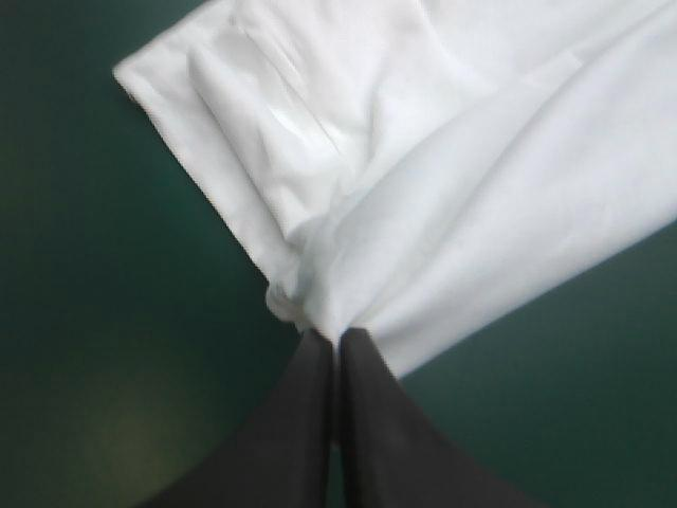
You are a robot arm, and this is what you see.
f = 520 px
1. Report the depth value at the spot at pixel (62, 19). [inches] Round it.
Roughly 11 inches.
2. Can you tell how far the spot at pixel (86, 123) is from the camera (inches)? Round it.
Roughly 11 inches from the viewpoint.
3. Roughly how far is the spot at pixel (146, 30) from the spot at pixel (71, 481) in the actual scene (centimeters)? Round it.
About 24 centimeters.
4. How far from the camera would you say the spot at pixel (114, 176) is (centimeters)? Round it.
Maybe 28 centimeters.
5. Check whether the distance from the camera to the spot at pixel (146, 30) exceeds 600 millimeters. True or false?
False
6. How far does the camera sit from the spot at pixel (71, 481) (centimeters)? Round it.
Roughly 27 centimeters.
